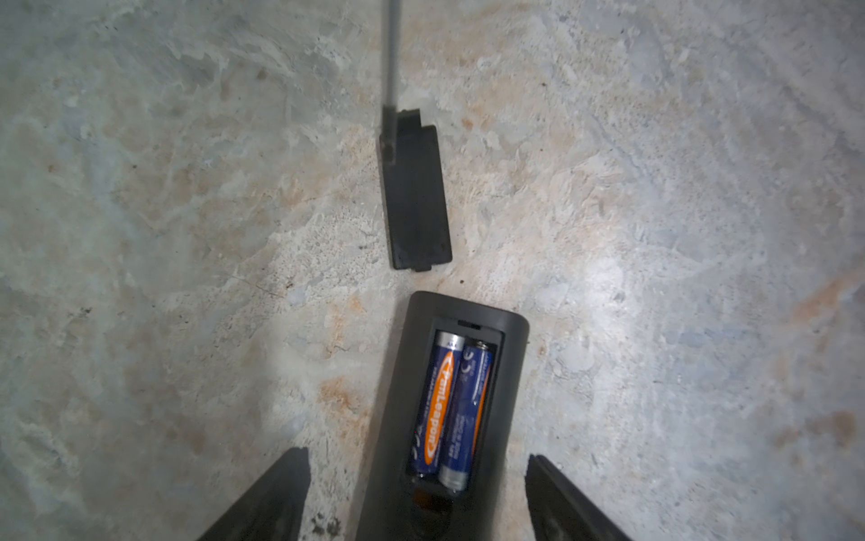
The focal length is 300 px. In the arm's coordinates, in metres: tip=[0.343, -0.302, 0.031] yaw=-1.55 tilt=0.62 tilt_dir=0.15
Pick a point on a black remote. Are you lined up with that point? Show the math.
Black remote: at (402, 398)
Where the gripper would land if it went straight down: (417, 454)
Error right in the picture: about -0.006 m
Error up in the picture: about 0.017 m
Picture right, in the arm's axes = (cos(yaw), sin(yaw)) = (cos(-1.55), sin(-1.55)) = (0.021, -1.000)
Picture up, in the arm's axes = (-sin(yaw), cos(yaw)) = (1.000, 0.021)
Move = error right * picture right + error up * picture up = -0.006 * (0.021, -1.000) + 0.017 * (1.000, 0.021) = (0.017, 0.006) m
New position = tip + move = (0.343, -0.302) + (0.017, 0.006) = (0.360, -0.296) m
Distance to move = sqrt(0.017^2 + 0.006^2) = 0.018 m
Lined up (within 0.02 m)? 0.018 < 0.02, so yes
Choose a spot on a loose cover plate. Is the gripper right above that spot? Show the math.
Loose cover plate: at (417, 201)
Where the gripper would land if it went straight down: (417, 454)
Error right in the picture: about -0.001 m
Error up in the picture: about 0.087 m
Picture right, in the arm's axes = (cos(yaw), sin(yaw)) = (cos(-1.55), sin(-1.55)) = (0.021, -1.000)
Picture up, in the arm's axes = (-sin(yaw), cos(yaw)) = (1.000, 0.021)
Move = error right * picture right + error up * picture up = -0.001 * (0.021, -1.000) + 0.087 * (1.000, 0.021) = (0.087, 0.003) m
New position = tip + move = (0.343, -0.302) + (0.087, 0.003) = (0.430, -0.299) m
Distance to move = sqrt(0.087^2 + 0.003^2) = 0.087 m
Lined up (within 0.02 m)? 0.087 >= 0.02, so no
